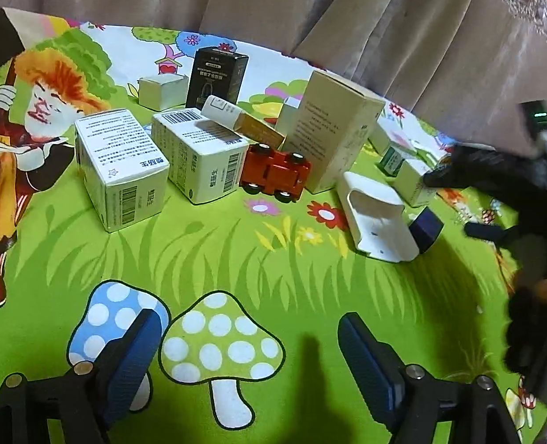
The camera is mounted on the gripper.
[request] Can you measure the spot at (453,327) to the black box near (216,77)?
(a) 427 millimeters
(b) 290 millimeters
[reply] b
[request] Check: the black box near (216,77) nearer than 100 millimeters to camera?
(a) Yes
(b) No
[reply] b
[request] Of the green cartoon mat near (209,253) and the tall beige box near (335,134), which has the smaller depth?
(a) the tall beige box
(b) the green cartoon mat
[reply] b
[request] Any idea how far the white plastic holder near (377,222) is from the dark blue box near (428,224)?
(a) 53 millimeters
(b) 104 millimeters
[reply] a
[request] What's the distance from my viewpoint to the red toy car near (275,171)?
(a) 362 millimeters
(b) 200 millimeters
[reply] b
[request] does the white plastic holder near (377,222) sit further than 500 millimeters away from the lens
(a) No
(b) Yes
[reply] a
